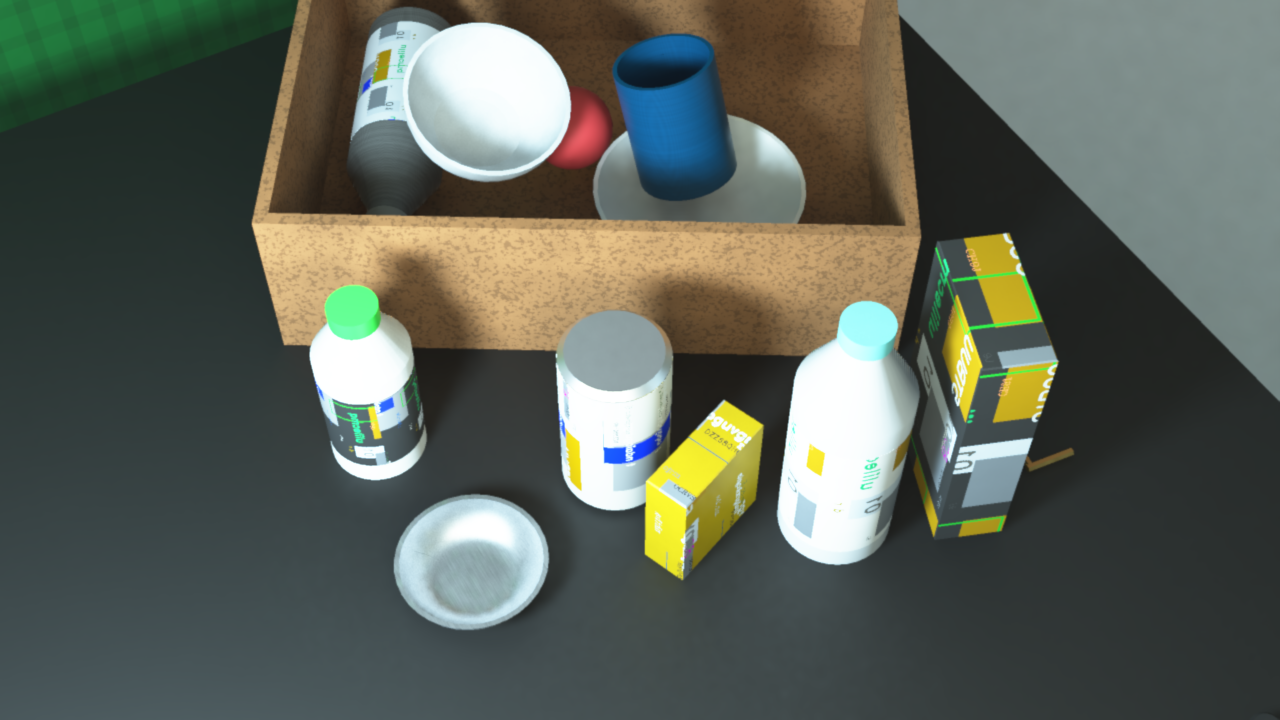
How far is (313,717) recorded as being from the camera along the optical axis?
3.155 feet

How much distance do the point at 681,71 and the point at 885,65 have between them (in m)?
0.136

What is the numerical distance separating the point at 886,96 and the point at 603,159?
19.5 centimetres

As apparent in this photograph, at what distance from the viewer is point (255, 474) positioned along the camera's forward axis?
1.058 meters

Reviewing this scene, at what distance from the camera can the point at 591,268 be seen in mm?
1049

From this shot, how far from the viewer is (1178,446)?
1.075m

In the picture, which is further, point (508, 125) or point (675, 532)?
point (508, 125)

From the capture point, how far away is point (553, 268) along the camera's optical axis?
1.050 m

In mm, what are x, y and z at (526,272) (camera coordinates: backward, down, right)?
(-1054, -54, -70)

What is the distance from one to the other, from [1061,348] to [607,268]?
30.9 cm

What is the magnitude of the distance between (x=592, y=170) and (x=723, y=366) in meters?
0.191

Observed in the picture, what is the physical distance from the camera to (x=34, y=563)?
1.020m

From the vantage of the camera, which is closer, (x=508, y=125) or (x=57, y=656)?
(x=57, y=656)

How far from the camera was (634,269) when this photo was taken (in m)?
1.049

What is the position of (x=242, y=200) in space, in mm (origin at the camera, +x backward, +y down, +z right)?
(-1194, -111, -278)

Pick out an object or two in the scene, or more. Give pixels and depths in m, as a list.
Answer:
- bowl (471, 562): 1.017 m
- can (614, 406): 0.951 m

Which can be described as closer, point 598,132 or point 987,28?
point 598,132

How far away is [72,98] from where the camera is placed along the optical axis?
4.709 feet
